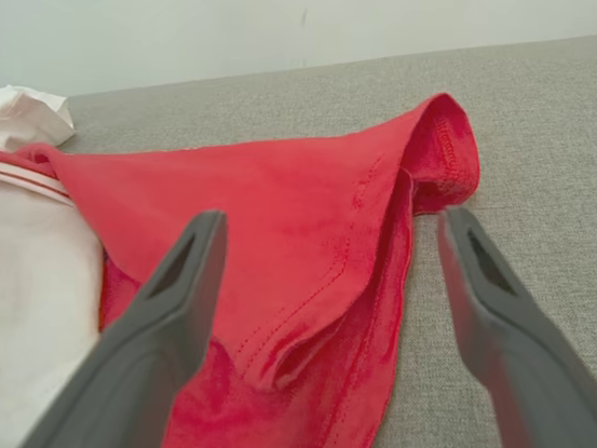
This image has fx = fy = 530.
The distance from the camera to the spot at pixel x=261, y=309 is 7.1 inches.
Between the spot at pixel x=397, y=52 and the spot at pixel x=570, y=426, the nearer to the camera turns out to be the spot at pixel x=570, y=426.
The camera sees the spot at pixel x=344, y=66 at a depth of 16.9 inches.
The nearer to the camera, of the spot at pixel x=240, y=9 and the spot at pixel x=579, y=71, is the spot at pixel x=579, y=71.
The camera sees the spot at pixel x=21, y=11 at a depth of 26.6 inches.
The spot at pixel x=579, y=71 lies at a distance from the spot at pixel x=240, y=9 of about 16.3 inches.
